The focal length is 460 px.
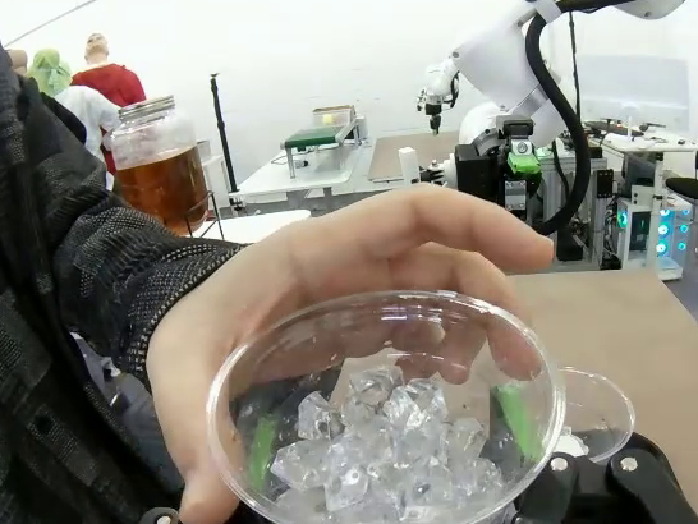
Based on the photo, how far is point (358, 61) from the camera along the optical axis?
3365 millimetres

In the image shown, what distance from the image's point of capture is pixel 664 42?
2747 mm

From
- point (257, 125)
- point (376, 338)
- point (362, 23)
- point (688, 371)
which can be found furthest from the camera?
point (257, 125)

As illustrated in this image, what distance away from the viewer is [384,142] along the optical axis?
8.981 feet

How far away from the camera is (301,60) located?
11.202 ft

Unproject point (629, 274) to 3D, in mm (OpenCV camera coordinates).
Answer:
(487, 15, 702)

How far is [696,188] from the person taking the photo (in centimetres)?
244.5

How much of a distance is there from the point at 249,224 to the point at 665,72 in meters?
1.95

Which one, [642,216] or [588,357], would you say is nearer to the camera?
[588,357]

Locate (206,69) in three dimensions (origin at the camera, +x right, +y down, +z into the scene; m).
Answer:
(-1.203, -1.613, 3.529)

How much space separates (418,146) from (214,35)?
2.15 metres

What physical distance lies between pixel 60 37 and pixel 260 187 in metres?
3.31

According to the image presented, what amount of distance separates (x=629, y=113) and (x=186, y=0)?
11.183 ft

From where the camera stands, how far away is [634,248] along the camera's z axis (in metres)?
2.27

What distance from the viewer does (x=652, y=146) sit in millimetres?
1921

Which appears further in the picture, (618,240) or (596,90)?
(618,240)

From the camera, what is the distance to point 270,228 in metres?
1.13

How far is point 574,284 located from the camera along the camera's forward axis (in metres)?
0.69

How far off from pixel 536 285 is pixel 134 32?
13.481ft

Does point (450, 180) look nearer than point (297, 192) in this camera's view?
Yes

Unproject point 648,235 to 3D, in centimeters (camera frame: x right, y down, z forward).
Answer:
(166.0, -17.1, 219.4)

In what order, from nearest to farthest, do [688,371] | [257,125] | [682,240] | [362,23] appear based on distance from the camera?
[688,371] → [682,240] → [362,23] → [257,125]

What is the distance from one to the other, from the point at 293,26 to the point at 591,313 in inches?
134.30
